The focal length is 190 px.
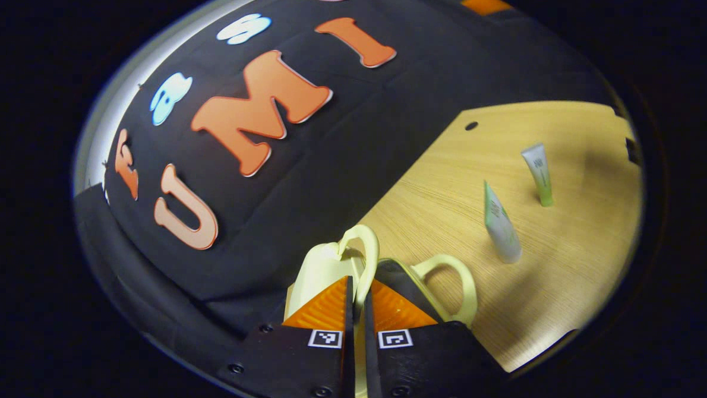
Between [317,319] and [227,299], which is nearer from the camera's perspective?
[317,319]

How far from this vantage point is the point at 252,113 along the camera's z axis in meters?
0.473

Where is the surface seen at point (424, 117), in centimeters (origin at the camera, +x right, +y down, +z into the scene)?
(26.7, -34.8, 62.2)

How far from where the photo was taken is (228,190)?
534 mm

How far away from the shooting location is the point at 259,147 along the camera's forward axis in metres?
0.519

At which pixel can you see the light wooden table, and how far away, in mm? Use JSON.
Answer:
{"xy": [453, 176], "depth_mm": 450}

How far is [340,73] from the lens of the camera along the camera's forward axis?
1.646 ft

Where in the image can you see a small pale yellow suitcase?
(317, 271)

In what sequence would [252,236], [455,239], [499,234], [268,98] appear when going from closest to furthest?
1. [499,234]
2. [455,239]
3. [268,98]
4. [252,236]

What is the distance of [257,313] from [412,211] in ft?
2.937

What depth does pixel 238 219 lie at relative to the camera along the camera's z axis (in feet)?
1.888

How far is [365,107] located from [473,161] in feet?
1.287

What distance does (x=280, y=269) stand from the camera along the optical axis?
2.267ft

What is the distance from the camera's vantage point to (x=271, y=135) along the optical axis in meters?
0.517

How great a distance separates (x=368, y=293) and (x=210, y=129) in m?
0.662

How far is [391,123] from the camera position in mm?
611

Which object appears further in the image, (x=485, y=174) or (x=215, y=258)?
(x=215, y=258)

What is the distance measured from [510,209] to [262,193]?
0.664 meters

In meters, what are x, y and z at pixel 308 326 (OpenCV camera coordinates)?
(-0.022, 0.071, 0.071)
